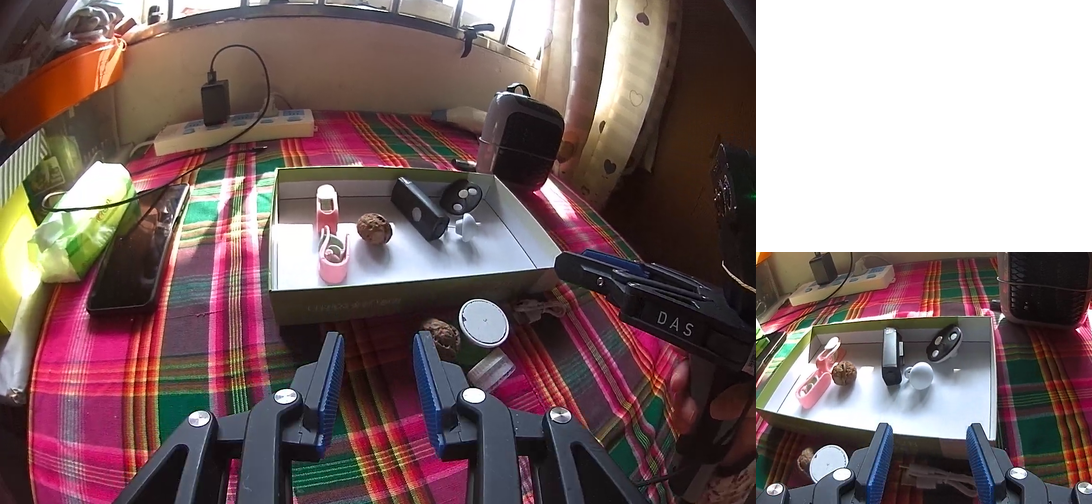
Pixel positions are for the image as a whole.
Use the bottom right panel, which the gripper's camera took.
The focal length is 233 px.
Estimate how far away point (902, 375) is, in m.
0.246
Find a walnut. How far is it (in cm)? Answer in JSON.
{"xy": [844, 373], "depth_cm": 23.2}
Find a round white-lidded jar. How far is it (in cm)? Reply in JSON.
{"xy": [827, 459], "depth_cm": 15.3}
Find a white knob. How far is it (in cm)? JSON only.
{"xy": [921, 375], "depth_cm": 21.7}
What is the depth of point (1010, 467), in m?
0.082
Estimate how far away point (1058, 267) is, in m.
0.202
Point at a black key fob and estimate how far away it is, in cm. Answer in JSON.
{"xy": [944, 343], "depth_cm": 24.1}
